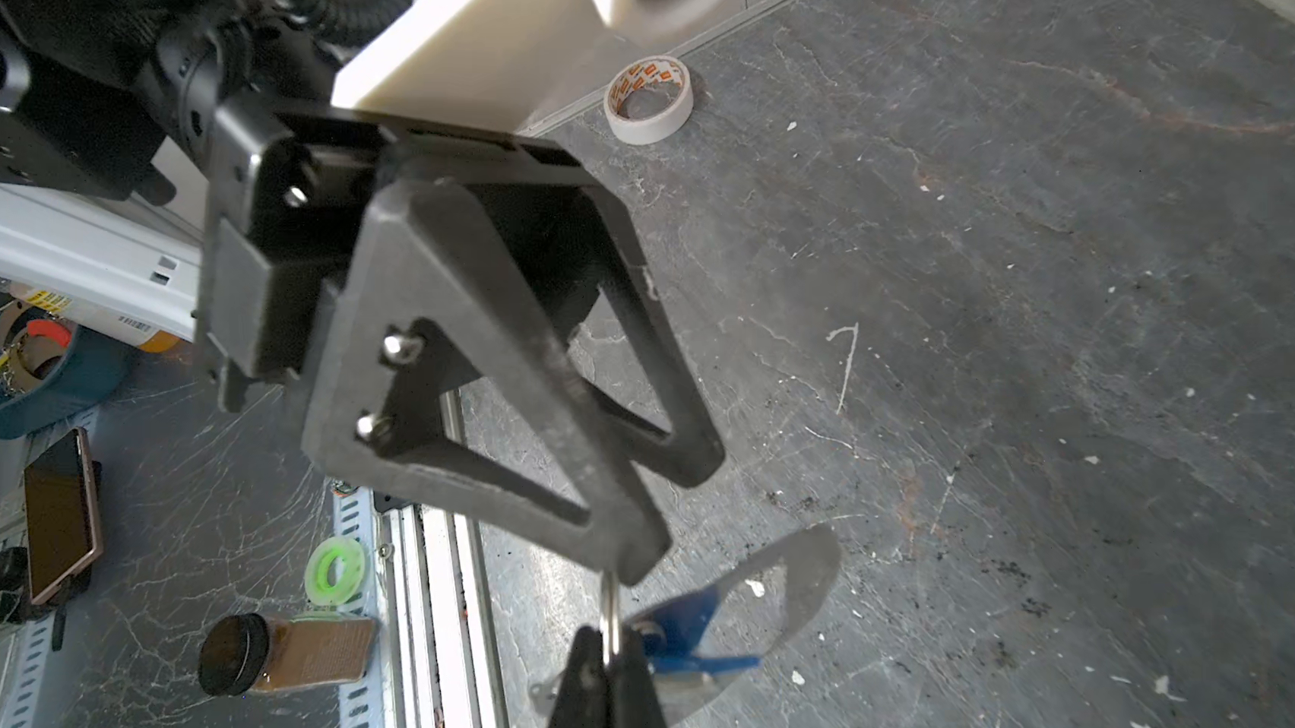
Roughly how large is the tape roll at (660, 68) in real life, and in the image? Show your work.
True span: about 9.0 cm
Edge pixels: (605, 115), (691, 87)
Span in the image = sqrt((691 - 605)^2 + (115 - 87)^2) = 90 px
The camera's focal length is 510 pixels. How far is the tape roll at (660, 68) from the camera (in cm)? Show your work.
Distance from the camera = focal length * true span / span in the image = 510 * 9.0 / 90 = 51.0 cm
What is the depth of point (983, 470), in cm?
32.8
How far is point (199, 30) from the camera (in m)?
0.118
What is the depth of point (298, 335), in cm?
10.4
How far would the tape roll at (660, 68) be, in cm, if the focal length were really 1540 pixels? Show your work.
Distance from the camera = focal length * true span / span in the image = 1540 * 9.0 / 90 = 154.0 cm
